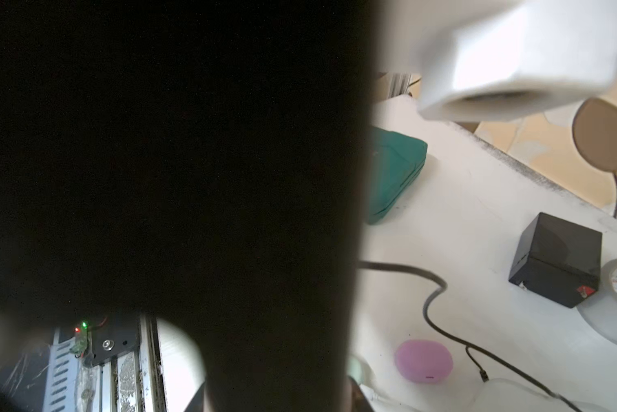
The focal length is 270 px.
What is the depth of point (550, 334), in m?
0.333
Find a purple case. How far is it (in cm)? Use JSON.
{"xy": [423, 360], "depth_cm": 32.5}
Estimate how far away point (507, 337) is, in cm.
33.5
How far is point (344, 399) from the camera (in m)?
0.072
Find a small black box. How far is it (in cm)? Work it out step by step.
Location: (556, 258)
Edge pixels: (546, 298), (572, 222)
Span in pixels = sqrt((572 - 546)^2 + (298 - 222)^2) = 80 px
Physical span ≈ 10.5 cm
Depth = focal length * physical span / span in pixels = 270 * 10.5 / 80 = 35.4 cm
